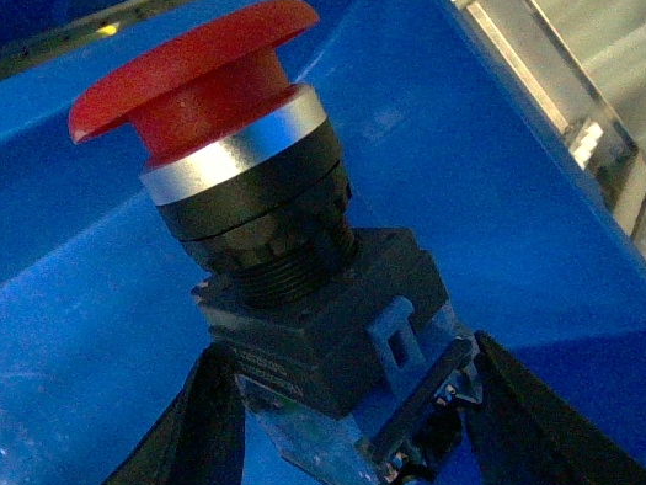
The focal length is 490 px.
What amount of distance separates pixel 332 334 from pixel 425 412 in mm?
23

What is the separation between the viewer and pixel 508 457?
7.9cm

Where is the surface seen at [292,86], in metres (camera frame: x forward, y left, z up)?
(0.076, 0.005, 0.024)

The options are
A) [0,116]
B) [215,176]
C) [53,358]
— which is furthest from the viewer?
[53,358]

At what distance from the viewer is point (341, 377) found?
7.3 centimetres

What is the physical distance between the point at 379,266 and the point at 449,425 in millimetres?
32

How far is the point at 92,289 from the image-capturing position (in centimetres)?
29.9

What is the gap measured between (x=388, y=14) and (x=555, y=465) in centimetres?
30.7

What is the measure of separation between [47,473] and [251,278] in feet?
0.85

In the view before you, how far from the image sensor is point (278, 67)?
7.6 centimetres

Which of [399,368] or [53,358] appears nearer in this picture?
[399,368]

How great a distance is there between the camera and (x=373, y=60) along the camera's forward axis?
339mm

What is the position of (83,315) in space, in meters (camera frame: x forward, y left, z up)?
(0.293, 0.145, -0.044)

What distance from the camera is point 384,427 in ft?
0.25

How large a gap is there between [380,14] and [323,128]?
280 millimetres

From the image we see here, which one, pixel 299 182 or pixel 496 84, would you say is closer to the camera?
pixel 299 182

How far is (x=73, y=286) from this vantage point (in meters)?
0.29

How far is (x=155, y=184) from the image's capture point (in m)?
0.07

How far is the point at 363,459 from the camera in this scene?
0.08 metres

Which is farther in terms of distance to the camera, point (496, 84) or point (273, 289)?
point (496, 84)

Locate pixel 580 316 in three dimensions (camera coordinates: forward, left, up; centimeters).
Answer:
(37.2, -19.4, -5.6)

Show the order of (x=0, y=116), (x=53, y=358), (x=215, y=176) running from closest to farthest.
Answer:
(x=215, y=176)
(x=0, y=116)
(x=53, y=358)

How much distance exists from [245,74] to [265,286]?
3.2 cm
